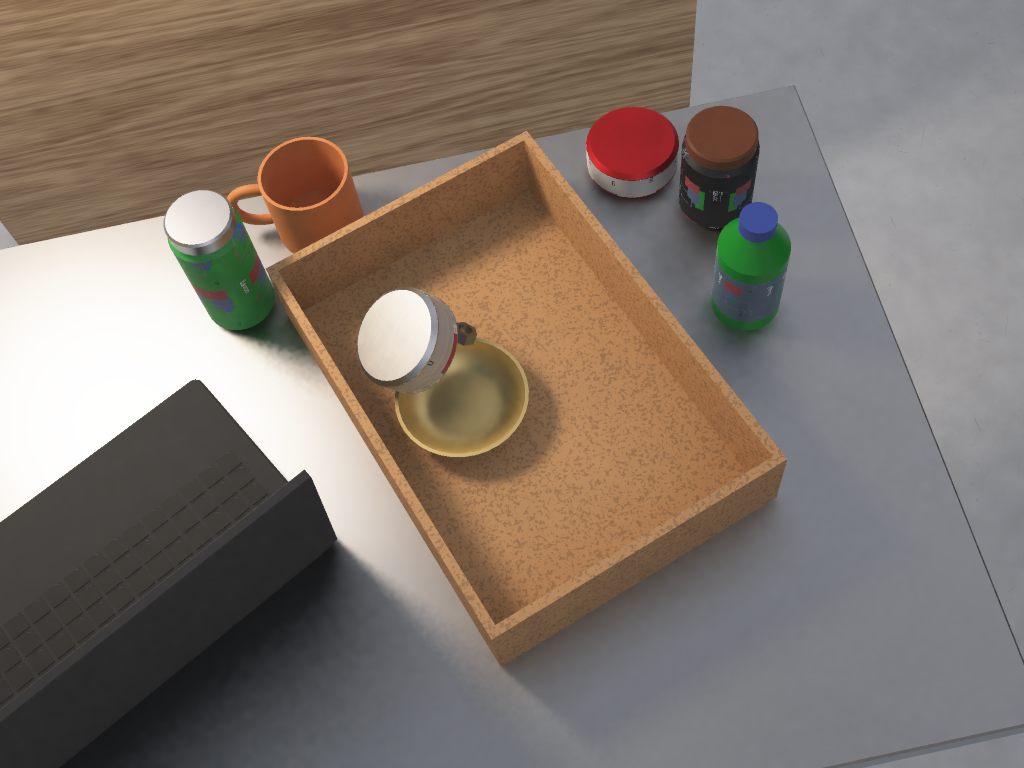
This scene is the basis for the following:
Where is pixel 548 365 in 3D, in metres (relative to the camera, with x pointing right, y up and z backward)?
(0.032, 0.016, -1.070)

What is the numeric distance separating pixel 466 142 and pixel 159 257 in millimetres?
661

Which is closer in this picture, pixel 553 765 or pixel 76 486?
pixel 553 765

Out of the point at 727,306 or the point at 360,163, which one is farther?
the point at 360,163

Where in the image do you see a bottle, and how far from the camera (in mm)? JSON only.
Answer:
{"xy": [750, 268], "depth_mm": 994}

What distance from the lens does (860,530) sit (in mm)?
982

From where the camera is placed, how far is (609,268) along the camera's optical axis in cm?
106.2

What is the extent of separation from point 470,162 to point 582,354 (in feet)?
0.642

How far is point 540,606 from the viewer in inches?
35.31

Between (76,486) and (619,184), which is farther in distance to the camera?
(619,184)

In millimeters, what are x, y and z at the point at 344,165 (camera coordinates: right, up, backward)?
(-148, 193, -1095)

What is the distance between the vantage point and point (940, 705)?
3.002 feet

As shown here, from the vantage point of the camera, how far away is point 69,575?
3.296 feet

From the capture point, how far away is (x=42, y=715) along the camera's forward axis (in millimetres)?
817

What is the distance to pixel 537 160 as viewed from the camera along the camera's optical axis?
1.089 meters

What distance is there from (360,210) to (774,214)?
0.387 metres

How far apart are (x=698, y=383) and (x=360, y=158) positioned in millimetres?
851

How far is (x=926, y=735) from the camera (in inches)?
35.67
